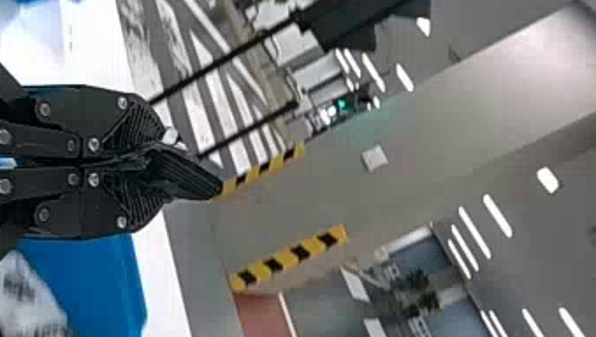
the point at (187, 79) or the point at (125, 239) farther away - The point at (187, 79)
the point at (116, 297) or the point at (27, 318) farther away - The point at (116, 297)
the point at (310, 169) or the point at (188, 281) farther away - The point at (310, 169)
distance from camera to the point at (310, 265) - 2.59 meters
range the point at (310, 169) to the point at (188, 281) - 1.01 meters
